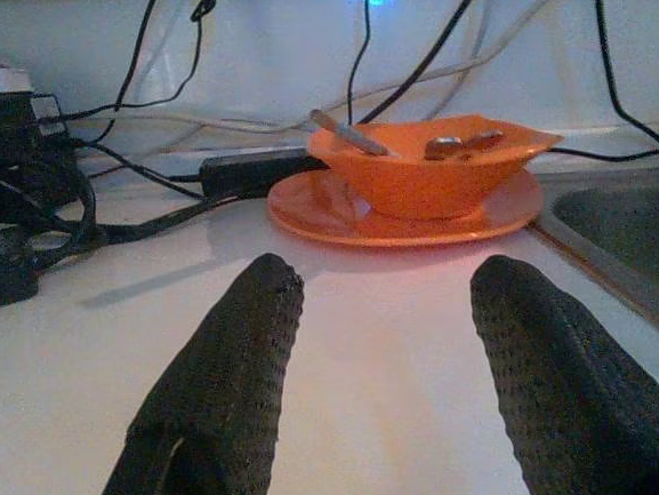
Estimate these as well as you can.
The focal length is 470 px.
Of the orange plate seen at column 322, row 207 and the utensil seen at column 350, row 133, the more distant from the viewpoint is the orange plate.
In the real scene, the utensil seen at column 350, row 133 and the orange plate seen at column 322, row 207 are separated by 11.8 centimetres, point to point.
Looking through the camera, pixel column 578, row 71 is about 49.1 centimetres away.
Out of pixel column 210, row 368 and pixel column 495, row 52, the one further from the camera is pixel column 495, row 52.
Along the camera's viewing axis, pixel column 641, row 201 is 44.0 centimetres out.
